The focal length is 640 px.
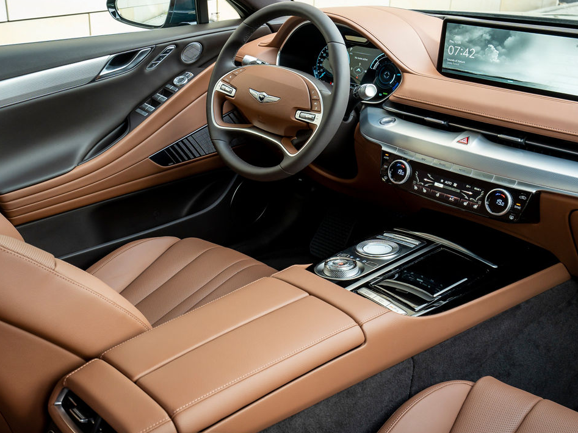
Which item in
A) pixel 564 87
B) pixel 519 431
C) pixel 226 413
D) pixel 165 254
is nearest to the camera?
pixel 226 413

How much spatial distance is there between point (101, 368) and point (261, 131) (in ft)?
2.95

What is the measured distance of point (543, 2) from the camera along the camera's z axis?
901 cm

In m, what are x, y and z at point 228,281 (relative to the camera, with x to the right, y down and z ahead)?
(-0.16, 0.17, 1.66)

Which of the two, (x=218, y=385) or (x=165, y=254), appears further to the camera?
(x=165, y=254)

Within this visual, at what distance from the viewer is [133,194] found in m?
2.17

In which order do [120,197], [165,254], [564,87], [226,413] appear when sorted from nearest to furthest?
[226,413] → [564,87] → [165,254] → [120,197]

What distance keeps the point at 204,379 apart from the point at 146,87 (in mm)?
1347

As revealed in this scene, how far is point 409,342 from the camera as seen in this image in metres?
1.33

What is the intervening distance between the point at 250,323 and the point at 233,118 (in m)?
1.12

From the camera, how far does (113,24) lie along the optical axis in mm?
5288

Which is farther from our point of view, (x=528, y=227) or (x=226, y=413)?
(x=528, y=227)

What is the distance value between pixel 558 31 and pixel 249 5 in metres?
1.08

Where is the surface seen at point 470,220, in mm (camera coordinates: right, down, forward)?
(486, 10, 1736)

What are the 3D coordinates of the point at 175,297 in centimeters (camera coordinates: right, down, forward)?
(-29, 21, 162)

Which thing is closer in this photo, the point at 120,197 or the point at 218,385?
the point at 218,385

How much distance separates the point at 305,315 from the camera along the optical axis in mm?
1220

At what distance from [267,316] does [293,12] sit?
815 mm

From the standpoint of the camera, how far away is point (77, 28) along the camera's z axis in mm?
4924

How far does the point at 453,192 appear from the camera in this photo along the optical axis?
164cm

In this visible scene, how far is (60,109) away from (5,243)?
3.80 feet

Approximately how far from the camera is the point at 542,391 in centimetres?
174

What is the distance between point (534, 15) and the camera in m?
2.01
